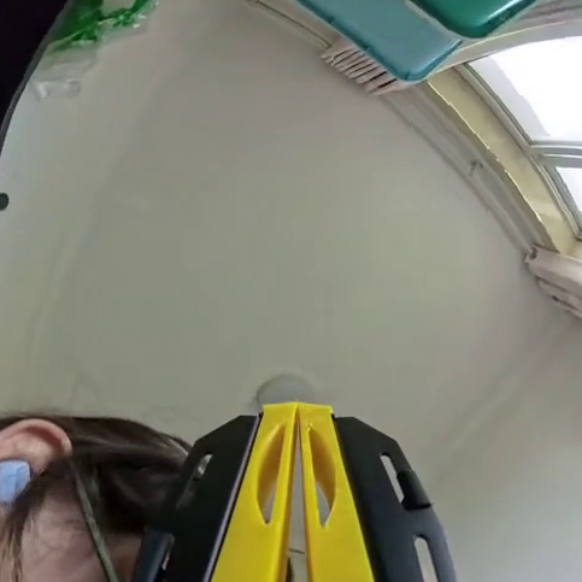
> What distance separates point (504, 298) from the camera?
14.6 feet
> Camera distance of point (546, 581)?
8.1 feet
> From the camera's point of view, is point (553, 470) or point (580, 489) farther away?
point (553, 470)
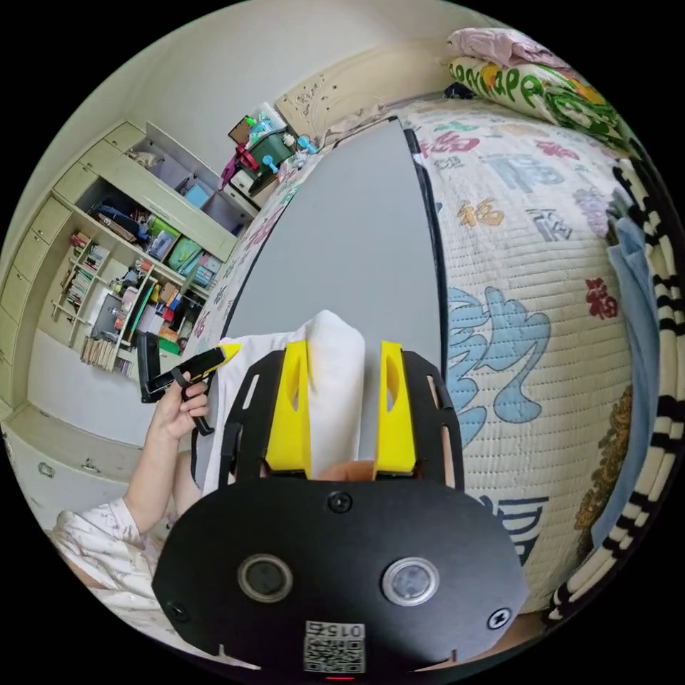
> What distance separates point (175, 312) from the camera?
11.9 feet
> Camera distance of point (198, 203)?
11.0 feet
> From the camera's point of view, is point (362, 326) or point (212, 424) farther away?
point (212, 424)
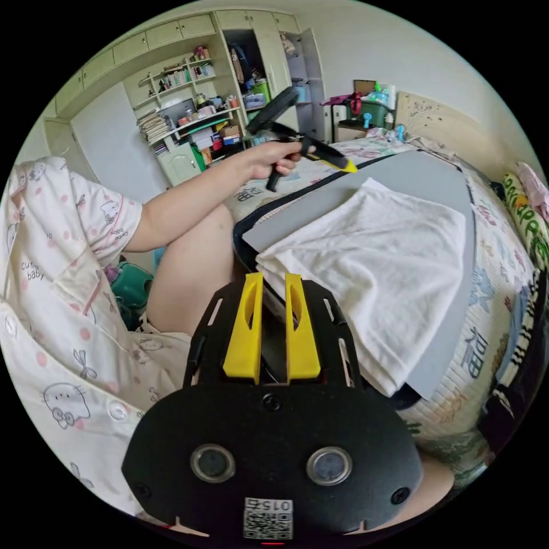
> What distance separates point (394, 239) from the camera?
1.5 feet
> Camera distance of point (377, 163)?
3.3 feet
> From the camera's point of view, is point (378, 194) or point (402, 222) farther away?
point (378, 194)
